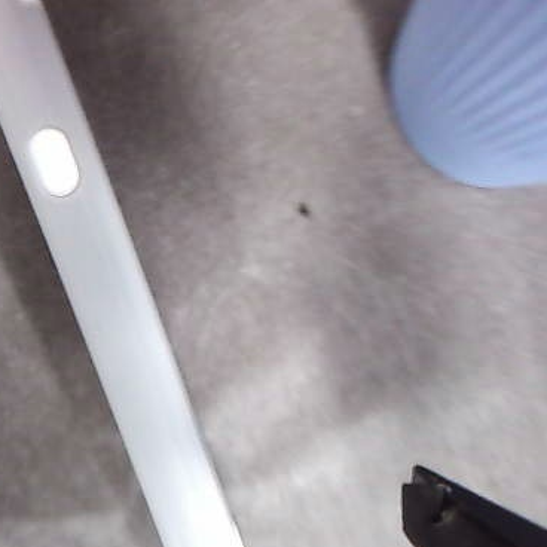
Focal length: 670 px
Relative to the end effector, the cup located at [528, 88] falls on the right.
Relative to the end effector, the pale handle located at [110, 295] falls on the left.
The forward offset of the pale handle located at [110, 295] from the gripper's fingertips along the gripper's pointing direction is 1.7 inches.
